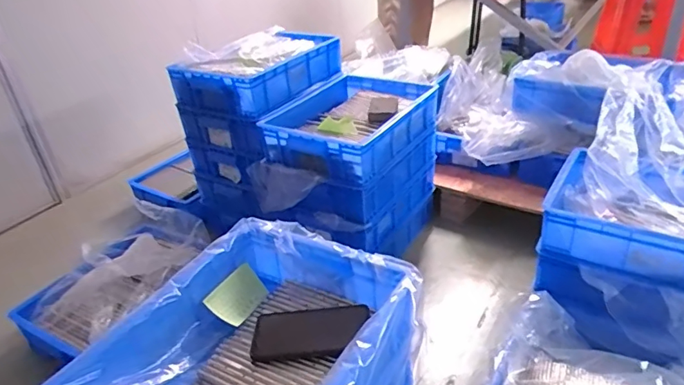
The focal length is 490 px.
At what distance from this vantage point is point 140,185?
5.505 feet

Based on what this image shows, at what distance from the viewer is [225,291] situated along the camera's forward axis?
747 millimetres

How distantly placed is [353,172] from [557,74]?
0.679 metres

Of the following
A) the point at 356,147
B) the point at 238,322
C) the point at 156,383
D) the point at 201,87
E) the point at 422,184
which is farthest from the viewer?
the point at 422,184

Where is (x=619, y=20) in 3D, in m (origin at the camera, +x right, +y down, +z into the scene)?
(1.246, -0.774, 2.204)

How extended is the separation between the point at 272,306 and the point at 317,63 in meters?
0.826

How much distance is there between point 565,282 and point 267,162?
73.0 centimetres

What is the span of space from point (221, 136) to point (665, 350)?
3.779 feet

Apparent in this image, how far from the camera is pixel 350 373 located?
537mm

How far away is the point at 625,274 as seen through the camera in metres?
0.929

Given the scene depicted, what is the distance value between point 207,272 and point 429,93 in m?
0.772

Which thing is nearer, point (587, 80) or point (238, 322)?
point (238, 322)

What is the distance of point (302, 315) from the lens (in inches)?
27.88

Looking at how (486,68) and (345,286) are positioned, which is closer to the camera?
(345,286)

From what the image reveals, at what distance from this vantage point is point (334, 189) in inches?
45.20

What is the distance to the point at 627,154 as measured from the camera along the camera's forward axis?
0.854 meters

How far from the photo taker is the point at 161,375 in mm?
656

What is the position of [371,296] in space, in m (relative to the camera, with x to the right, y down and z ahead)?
(0.043, 0.152, 0.718)

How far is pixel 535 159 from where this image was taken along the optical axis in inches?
54.43

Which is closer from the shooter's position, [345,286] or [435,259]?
[345,286]

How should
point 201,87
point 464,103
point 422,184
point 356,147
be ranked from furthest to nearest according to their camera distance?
point 464,103 > point 422,184 > point 201,87 > point 356,147

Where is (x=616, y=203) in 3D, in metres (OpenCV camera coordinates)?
(0.558, 0.023, 0.999)

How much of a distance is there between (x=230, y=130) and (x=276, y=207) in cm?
23.3
